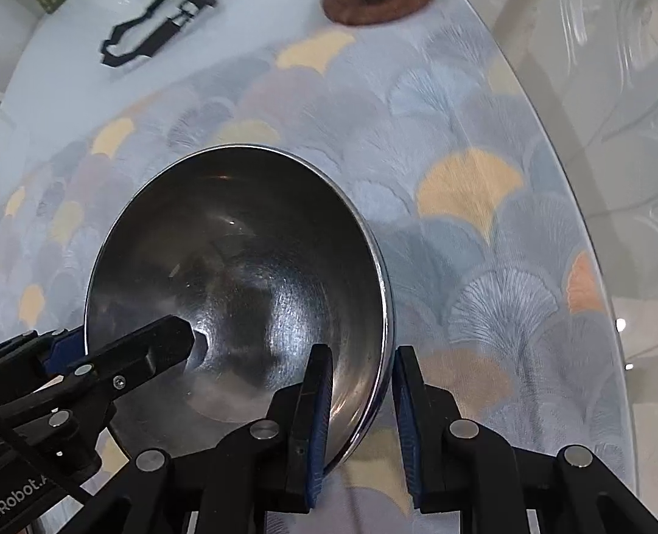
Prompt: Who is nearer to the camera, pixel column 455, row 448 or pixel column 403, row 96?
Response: pixel column 455, row 448

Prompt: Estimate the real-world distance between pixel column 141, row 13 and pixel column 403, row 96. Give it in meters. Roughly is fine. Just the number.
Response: 0.37

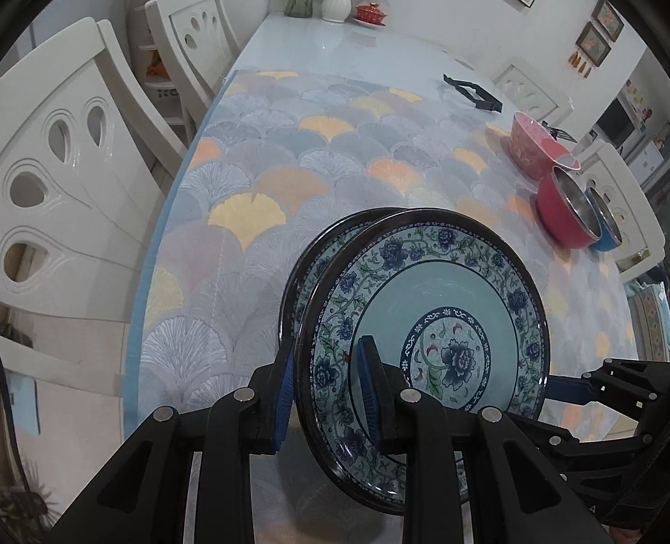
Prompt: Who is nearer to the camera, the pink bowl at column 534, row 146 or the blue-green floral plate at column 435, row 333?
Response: blue-green floral plate

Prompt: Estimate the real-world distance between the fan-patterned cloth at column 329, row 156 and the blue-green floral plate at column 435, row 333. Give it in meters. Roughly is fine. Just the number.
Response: 0.18

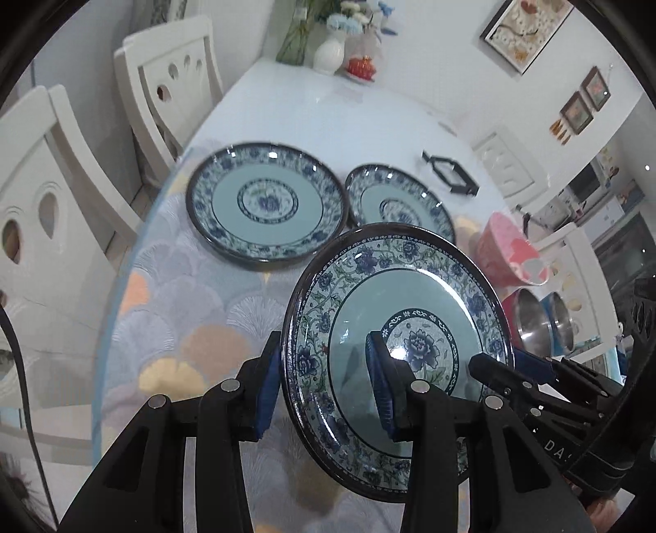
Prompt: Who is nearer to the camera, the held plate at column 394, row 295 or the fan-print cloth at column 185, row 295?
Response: held plate

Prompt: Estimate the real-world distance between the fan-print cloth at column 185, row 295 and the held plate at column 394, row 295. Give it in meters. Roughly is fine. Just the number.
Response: 0.16

